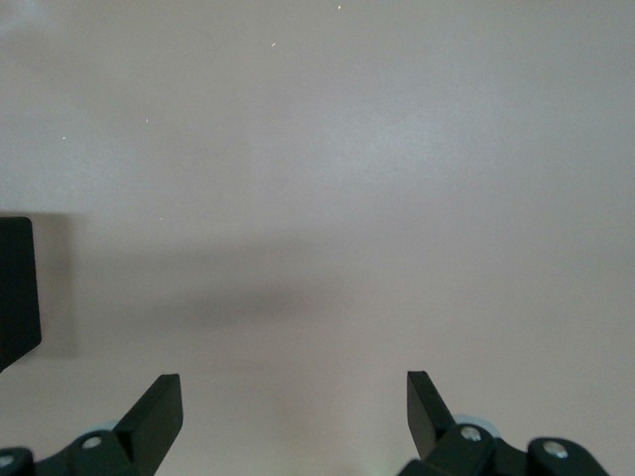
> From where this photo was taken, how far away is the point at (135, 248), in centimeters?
Its depth is about 63.4 cm.
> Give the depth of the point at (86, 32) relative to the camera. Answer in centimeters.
It's roughly 58.4 cm from the lens.
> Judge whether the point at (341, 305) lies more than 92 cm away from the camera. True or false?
false
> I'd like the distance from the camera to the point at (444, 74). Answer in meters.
About 0.583 m.
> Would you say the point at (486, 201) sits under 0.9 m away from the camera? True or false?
true
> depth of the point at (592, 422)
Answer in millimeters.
About 662 mm from the camera.
